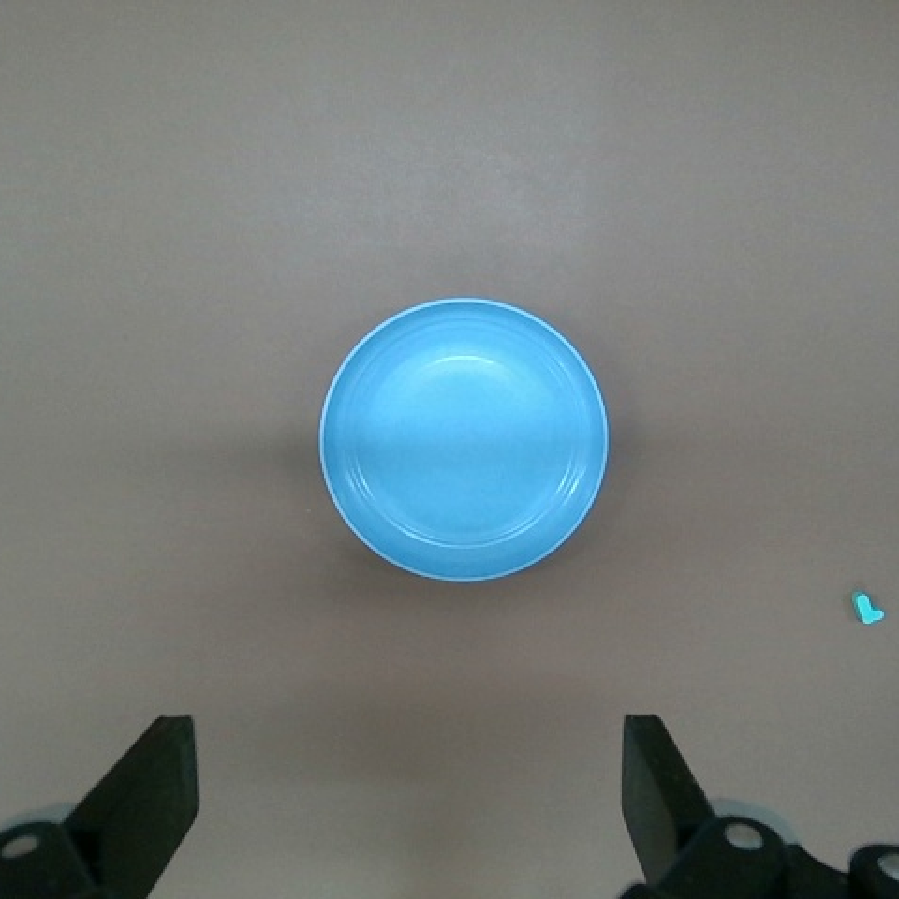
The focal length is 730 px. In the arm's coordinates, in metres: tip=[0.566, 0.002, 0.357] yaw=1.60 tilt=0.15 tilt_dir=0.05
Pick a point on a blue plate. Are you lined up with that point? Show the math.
Blue plate: at (465, 441)
Spot straight below the gripper: (440, 426)
Offset right in the image ≈ 0.018 m
Offset up in the image ≈ -0.012 m
Image right, in the arm's axes = (cos(yaw), sin(yaw)) = (cos(1.60), sin(1.60)) = (-0.029, 1.000)
Image up, in the arm's axes = (-sin(yaw), cos(yaw)) = (-1.000, -0.029)
Move = offset right · image right + offset up · image up = 0.018 · (-0.029, 1.000) + (-0.012) · (-1.000, -0.029) = (0.011, 0.018) m
New position = tip + move = (0.566, 0.002) + (0.011, 0.018) = (0.577, 0.020) m
Length of the move = √(0.011² + 0.018²) = 0.021 m
Lined up (within 0.02 m)? 0.021 ≥ 0.02, so no
